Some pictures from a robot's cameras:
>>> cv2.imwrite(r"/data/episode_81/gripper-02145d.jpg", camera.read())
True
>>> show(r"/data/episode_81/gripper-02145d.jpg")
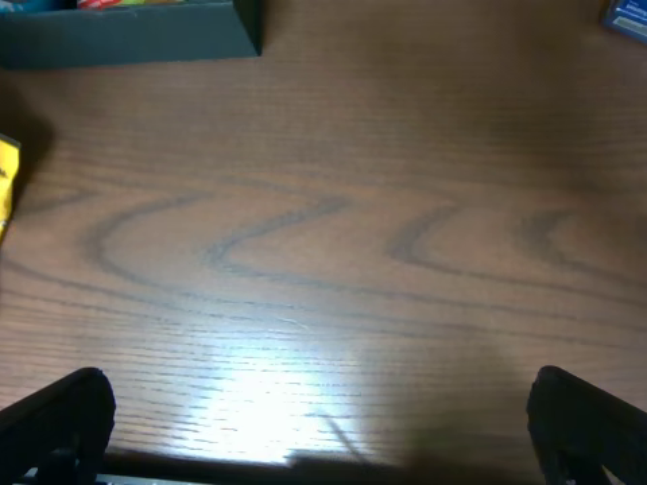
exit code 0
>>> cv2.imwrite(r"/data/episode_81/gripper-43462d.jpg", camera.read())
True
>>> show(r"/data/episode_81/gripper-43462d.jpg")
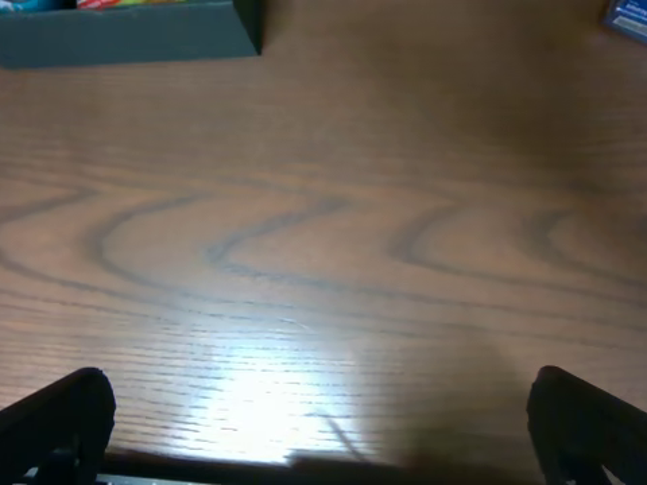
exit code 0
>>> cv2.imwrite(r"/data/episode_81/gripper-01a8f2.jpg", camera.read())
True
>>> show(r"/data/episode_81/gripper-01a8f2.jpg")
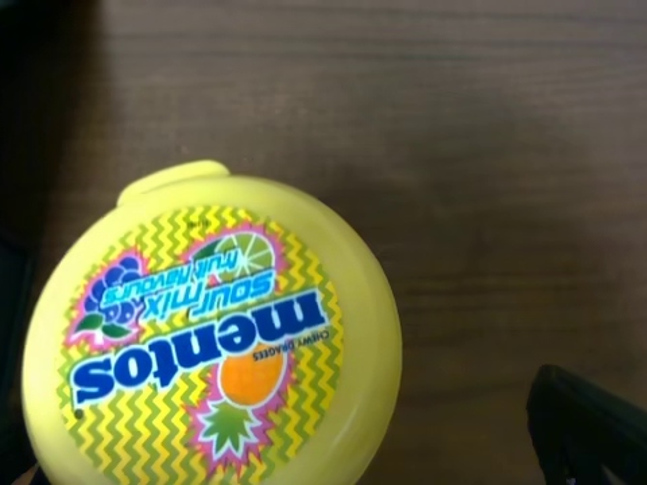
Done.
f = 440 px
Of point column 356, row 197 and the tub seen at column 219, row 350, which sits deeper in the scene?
It's point column 356, row 197.

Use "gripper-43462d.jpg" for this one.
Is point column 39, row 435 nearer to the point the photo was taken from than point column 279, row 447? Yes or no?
Yes.

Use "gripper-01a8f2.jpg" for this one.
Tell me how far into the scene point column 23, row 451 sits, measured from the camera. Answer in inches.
I'd estimate 2.7 inches.

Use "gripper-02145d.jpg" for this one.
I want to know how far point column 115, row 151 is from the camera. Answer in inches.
About 13.1 inches from the camera.

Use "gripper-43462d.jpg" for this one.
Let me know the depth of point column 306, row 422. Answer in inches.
Maybe 12.7 inches.

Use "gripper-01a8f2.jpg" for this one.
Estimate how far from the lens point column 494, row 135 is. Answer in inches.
7.1 inches or so.

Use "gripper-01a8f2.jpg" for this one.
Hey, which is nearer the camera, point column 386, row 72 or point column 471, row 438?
Point column 471, row 438 sits closer.

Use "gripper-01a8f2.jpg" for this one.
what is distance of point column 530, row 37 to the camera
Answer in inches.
I'd say 7.9 inches.

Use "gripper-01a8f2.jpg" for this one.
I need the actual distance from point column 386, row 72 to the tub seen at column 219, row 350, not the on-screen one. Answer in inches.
~6.6 inches

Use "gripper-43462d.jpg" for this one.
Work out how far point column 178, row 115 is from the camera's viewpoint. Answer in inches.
13.0 inches.

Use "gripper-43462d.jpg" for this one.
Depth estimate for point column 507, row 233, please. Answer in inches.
12.4 inches or so.

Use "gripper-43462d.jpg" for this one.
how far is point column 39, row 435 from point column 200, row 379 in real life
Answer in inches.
Looks like 10.6 inches.

